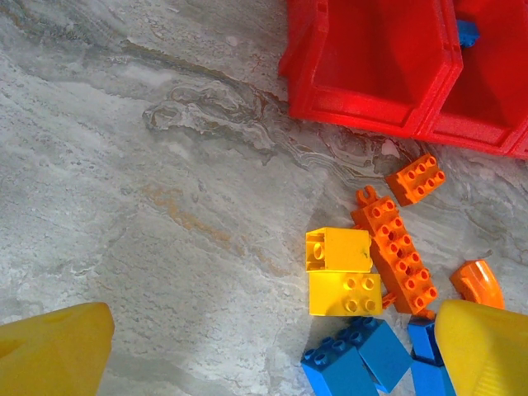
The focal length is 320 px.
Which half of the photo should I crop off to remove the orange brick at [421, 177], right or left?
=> right
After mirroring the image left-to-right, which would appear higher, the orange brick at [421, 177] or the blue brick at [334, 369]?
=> the orange brick
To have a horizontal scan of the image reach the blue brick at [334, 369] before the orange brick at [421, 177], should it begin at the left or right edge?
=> left
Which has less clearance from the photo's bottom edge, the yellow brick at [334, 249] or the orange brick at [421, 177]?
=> the yellow brick
